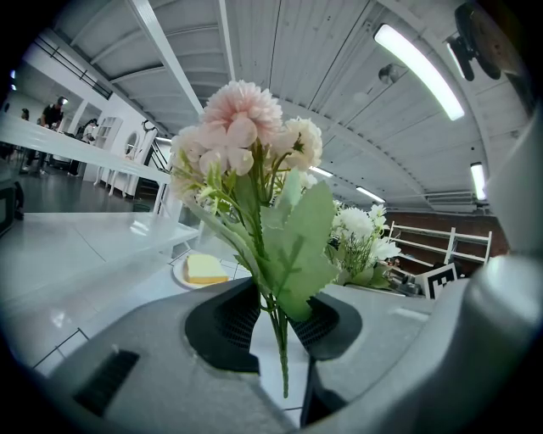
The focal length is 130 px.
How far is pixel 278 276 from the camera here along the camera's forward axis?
73 mm

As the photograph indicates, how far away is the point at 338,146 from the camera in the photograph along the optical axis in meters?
2.52

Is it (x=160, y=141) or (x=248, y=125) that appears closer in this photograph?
(x=248, y=125)

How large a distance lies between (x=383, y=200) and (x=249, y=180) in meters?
5.53

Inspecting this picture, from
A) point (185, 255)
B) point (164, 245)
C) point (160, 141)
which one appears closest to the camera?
point (185, 255)

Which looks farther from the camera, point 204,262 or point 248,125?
point 204,262

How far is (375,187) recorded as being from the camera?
3593 millimetres

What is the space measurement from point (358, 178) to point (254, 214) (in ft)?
14.90

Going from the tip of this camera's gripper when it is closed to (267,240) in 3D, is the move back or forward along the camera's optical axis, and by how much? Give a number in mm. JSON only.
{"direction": "back", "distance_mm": 38}

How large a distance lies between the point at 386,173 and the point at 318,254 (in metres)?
4.03

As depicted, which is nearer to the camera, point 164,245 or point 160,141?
point 164,245

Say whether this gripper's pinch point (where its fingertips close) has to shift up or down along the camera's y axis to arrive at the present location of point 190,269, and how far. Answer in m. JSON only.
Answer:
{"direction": "down", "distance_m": 0.102}

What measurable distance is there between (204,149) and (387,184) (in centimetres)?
468.7

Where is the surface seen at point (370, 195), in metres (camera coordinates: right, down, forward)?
(3.404, -0.634, 3.768)

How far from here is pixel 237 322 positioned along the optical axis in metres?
0.07

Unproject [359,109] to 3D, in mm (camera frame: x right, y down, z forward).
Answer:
(1356, -1616, 1420)

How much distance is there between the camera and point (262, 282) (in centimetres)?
8.4

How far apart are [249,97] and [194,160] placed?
6.4cm

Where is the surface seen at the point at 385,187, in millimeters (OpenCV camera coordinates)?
(3657, -835, 3276)

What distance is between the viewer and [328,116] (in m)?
1.86

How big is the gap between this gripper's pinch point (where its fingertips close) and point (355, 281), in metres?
0.17

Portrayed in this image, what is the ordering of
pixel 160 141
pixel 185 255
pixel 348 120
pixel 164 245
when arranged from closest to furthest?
pixel 185 255 → pixel 164 245 → pixel 348 120 → pixel 160 141

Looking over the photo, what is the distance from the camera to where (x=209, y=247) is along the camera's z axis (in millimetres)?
2826

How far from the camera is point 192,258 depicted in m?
0.36

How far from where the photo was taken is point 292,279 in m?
0.07

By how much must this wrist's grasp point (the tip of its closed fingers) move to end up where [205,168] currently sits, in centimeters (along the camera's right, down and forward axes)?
(-5.5, -8.6, -2.7)

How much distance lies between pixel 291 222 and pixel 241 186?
0.05m
